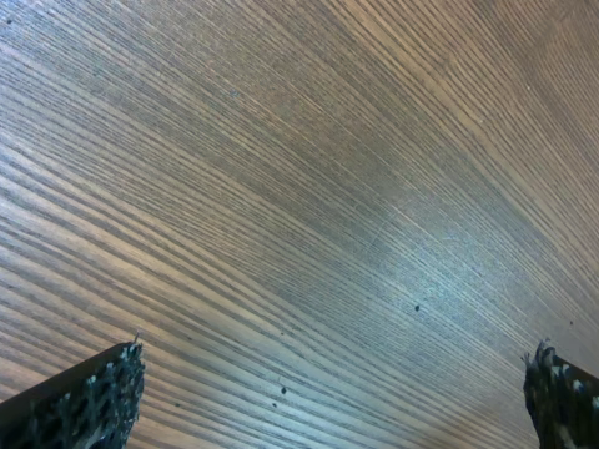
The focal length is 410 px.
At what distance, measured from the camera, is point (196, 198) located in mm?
187

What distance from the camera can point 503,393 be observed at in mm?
286

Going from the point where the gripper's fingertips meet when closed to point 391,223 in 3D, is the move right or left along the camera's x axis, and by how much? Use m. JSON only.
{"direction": "right", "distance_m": 0.041}

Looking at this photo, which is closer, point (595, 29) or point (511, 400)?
point (595, 29)

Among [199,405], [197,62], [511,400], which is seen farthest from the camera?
[511,400]

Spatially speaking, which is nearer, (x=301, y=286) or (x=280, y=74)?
(x=280, y=74)

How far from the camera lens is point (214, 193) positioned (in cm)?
18.8

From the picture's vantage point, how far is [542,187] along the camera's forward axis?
231 mm

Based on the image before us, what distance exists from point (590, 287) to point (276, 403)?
9.20 inches

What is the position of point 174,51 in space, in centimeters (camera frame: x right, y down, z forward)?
(-4.9, -6.9, 16.6)

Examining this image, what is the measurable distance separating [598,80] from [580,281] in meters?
0.137

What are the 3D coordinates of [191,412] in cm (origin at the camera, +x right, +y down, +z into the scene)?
(-5.8, 10.2, 22.4)

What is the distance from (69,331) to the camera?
19.4 cm

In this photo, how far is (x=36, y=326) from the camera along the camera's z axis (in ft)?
0.622

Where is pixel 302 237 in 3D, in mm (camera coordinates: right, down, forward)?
(2, 7, 205)

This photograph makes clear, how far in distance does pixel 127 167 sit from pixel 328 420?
0.187 metres

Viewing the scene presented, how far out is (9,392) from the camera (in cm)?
19.7

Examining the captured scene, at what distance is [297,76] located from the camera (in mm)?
179

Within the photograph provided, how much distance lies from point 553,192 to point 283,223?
0.169m

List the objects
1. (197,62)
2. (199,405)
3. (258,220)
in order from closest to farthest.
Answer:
(197,62)
(258,220)
(199,405)

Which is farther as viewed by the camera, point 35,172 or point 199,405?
point 199,405

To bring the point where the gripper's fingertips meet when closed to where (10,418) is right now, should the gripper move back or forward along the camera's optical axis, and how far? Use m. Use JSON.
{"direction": "back", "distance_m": 0.031}

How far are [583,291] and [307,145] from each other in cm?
23.2

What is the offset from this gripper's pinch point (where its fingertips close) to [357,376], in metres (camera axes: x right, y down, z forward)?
(0.027, 0.059, 0.150)

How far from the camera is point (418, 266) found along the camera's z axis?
229 millimetres

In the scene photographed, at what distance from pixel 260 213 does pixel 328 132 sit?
0.050m

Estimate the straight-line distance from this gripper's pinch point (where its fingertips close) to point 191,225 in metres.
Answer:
0.116
